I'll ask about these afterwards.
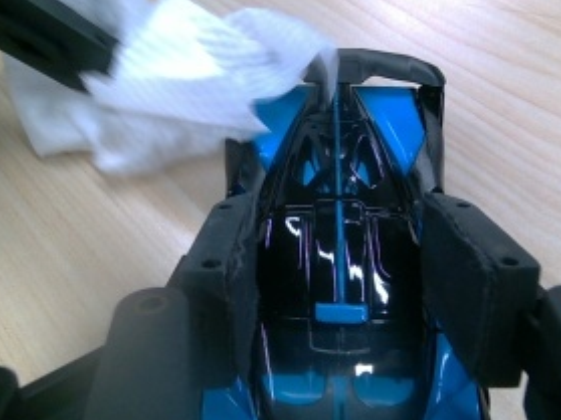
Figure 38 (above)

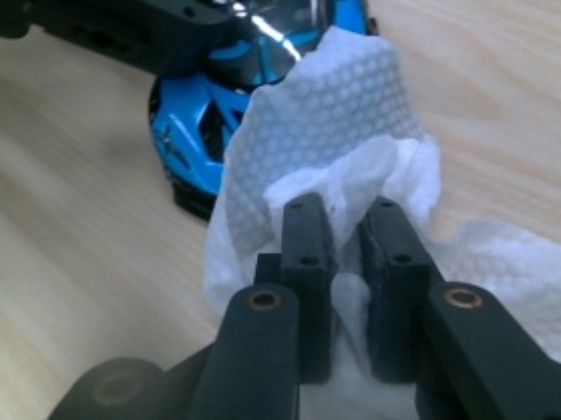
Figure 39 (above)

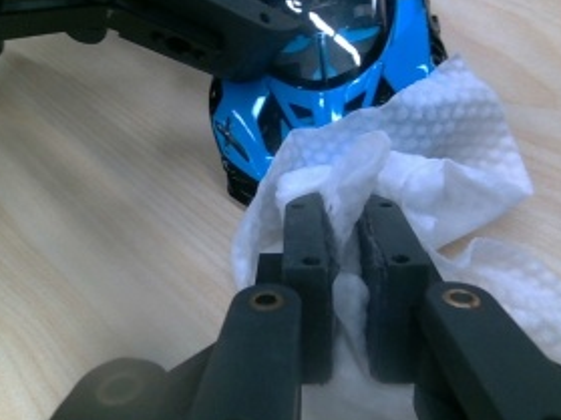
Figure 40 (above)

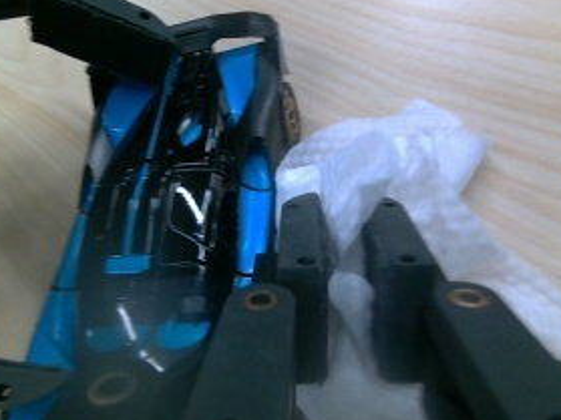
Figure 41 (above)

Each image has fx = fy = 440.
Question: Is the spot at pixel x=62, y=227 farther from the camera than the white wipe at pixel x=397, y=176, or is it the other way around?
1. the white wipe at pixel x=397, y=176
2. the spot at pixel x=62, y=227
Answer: 2.

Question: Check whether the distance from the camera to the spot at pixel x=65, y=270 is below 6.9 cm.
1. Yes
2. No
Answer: 2.

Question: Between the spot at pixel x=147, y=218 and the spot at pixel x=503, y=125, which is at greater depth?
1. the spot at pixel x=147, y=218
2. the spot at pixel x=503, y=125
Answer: 2.

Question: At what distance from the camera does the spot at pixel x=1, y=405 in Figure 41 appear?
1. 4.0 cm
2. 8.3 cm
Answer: 2.

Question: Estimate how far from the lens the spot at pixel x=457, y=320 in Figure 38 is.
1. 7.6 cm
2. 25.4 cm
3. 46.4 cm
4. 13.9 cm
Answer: 1.

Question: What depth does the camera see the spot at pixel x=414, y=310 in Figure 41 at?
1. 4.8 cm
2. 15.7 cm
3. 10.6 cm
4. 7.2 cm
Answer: 4.

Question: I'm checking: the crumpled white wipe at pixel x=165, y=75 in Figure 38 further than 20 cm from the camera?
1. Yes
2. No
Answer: 2.

